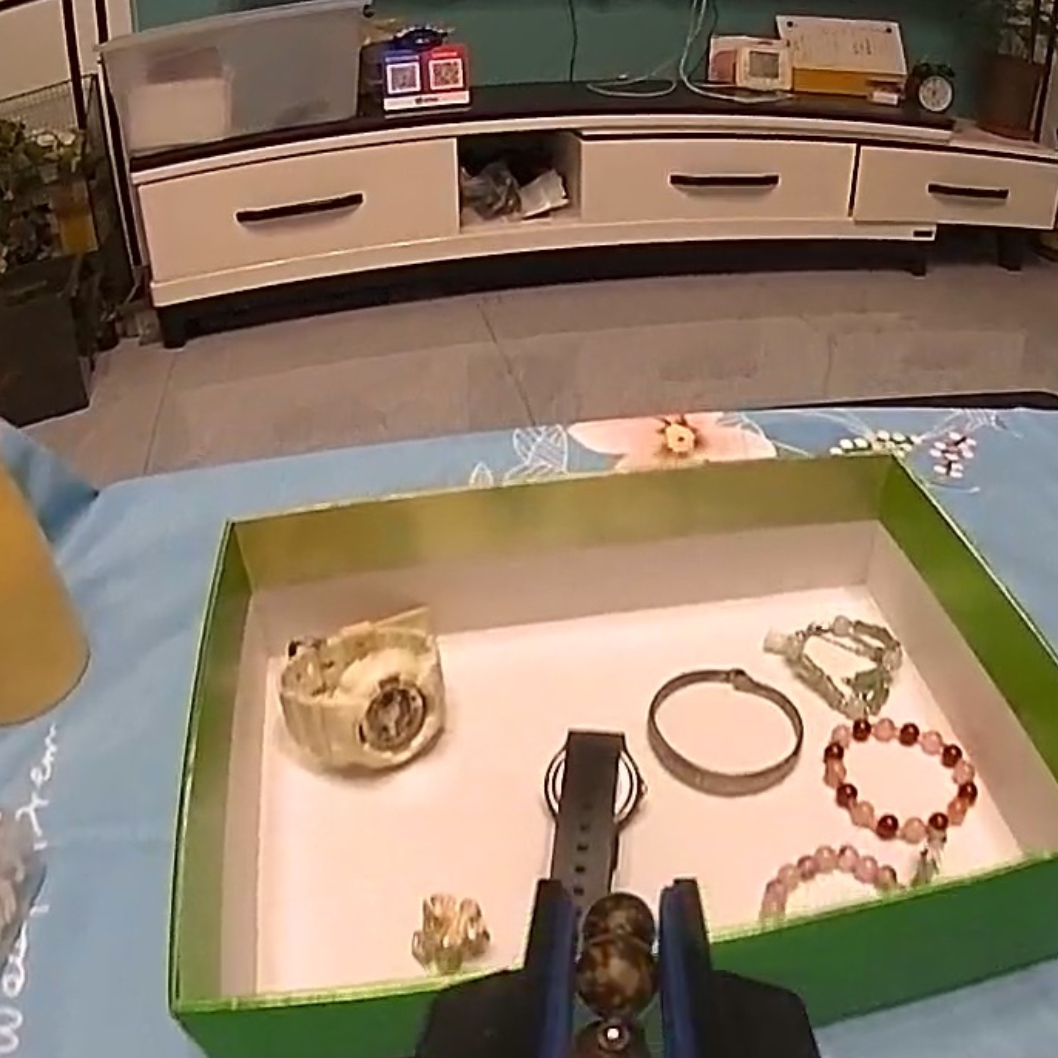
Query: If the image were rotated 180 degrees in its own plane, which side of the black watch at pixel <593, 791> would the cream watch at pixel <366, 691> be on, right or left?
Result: right
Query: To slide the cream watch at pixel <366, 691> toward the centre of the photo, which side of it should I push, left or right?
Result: left
